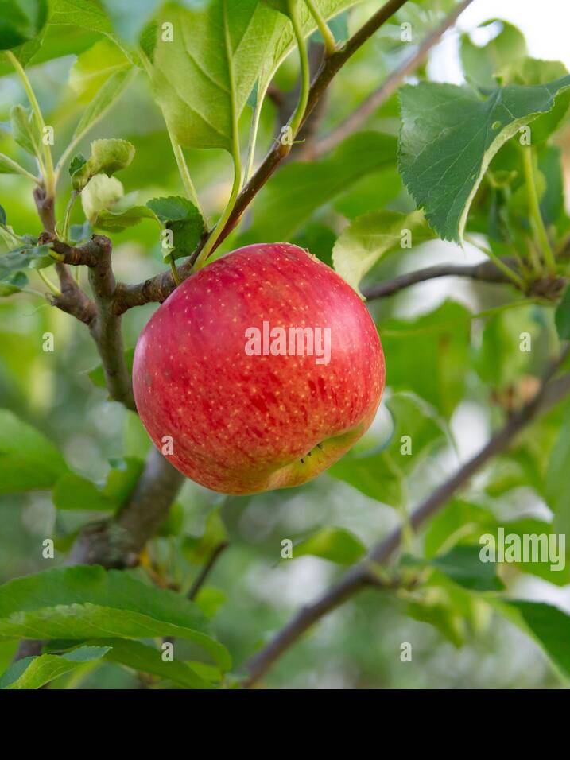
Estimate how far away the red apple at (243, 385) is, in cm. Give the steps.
Edge pixels: (131, 369), (386, 369)
True size ≈ 9.4 cm
Apparent size = 386 - 131 = 255 px
Focal length ≈ 880 px
Distance from the camera = focal length · true size / apparent size = 880 · 9.4 / 255 = 32.4 cm
